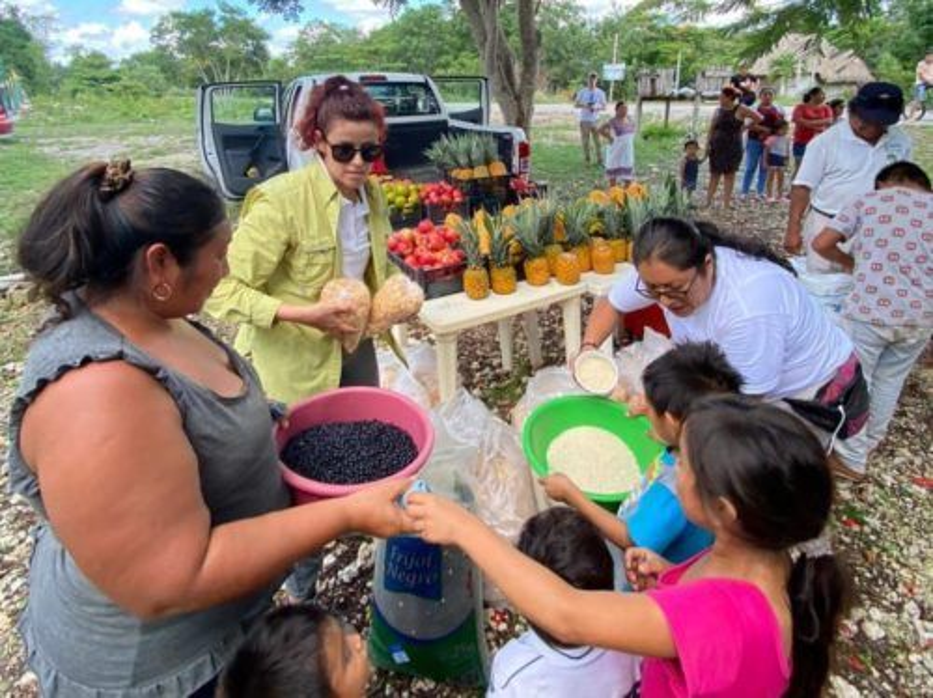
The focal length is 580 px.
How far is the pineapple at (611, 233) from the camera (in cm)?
370.1
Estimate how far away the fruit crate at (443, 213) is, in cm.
448.4
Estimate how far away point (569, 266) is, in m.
3.48
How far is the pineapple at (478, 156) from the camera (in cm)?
463.7
